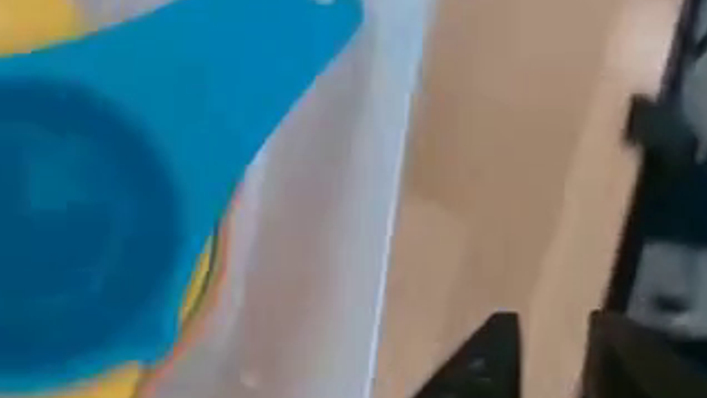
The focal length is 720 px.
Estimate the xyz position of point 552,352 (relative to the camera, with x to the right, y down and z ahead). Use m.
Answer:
(0.090, 0.070, 0.316)

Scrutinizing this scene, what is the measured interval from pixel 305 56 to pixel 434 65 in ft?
0.36

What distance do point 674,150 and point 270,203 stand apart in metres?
0.21

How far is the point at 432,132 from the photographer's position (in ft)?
0.93

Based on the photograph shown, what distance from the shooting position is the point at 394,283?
27.8 cm

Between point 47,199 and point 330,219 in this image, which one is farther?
point 330,219

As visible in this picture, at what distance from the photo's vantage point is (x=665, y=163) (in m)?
0.35

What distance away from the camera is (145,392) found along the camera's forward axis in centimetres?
23.9

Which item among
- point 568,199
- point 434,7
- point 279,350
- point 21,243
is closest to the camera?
point 21,243

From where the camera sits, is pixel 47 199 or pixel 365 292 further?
pixel 365 292

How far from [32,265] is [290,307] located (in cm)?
10.6

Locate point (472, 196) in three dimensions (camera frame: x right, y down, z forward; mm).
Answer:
(49, -1, 294)

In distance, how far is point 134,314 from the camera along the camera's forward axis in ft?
0.56

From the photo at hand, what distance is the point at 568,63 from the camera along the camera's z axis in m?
0.32

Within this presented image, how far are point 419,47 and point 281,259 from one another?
0.10 meters

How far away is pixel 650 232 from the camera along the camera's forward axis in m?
0.34

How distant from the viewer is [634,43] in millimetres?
335

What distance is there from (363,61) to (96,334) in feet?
0.46

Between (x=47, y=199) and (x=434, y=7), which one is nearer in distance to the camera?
(x=47, y=199)

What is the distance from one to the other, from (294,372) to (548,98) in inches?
6.19

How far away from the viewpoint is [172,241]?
0.558 ft

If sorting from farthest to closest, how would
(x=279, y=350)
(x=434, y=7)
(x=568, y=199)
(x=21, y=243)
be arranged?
(x=568, y=199), (x=434, y=7), (x=279, y=350), (x=21, y=243)

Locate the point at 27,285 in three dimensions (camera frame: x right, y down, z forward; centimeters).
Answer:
(-6.6, 1.8, 16.5)
